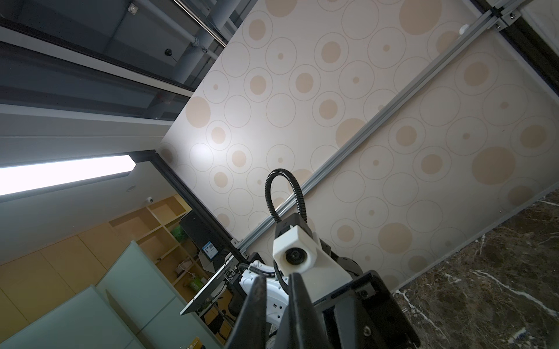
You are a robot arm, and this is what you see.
Please tell me the depth of the point at column 394, row 30 as seen from the camera. Round it.

22 in

Which one is farther, camera-wise: the point at column 229, row 95 or the point at column 133, row 102?

The point at column 133, row 102

Is it the point at column 233, row 95 or the point at column 181, row 222 that's farther from the camera?

The point at column 181, row 222

Between the point at column 306, row 204 and the point at column 307, row 319, which is nearer the lens?

The point at column 307, row 319

